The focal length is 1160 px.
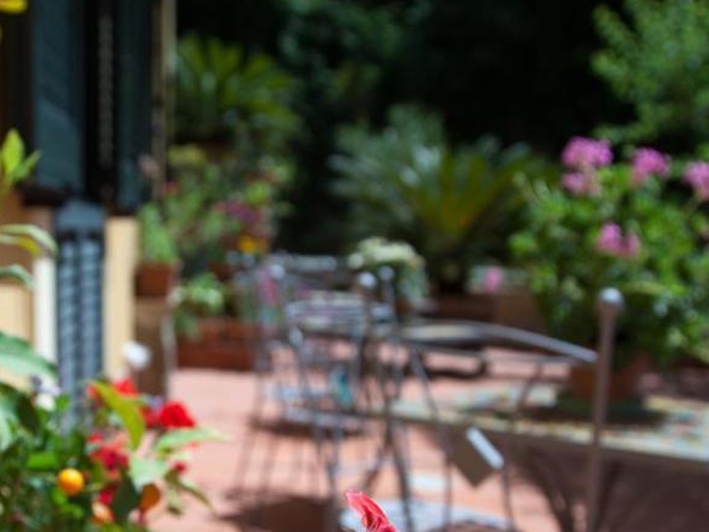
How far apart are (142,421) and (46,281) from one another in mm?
1705

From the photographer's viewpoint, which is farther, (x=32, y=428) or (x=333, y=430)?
(x=333, y=430)

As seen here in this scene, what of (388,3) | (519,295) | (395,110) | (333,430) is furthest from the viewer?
(388,3)

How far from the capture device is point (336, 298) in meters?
5.11

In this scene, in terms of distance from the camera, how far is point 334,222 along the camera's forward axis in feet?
43.6

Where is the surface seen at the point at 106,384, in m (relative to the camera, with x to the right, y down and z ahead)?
(-0.38, 0.18, 1.77)

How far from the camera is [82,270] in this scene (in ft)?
12.6

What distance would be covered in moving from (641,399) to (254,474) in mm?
2503

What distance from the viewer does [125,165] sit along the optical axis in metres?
4.35

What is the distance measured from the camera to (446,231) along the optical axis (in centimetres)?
958

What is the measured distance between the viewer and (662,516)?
5.09 metres

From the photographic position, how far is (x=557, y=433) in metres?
2.52

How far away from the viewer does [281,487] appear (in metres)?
4.91

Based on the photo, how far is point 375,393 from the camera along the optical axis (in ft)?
16.5

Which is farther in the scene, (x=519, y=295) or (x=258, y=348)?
(x=519, y=295)

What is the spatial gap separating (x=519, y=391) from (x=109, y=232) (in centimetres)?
251

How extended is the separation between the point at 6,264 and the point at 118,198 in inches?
46.3

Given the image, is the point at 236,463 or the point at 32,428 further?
the point at 236,463

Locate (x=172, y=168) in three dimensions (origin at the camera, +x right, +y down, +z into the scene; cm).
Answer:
(-153, -82, 977)

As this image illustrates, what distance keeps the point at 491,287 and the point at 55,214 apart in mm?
2181

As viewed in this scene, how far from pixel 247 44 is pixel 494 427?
11.9m

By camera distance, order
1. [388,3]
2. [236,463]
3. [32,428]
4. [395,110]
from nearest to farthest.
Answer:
[32,428]
[236,463]
[395,110]
[388,3]

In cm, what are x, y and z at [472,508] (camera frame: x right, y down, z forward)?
(48, 98, 473)
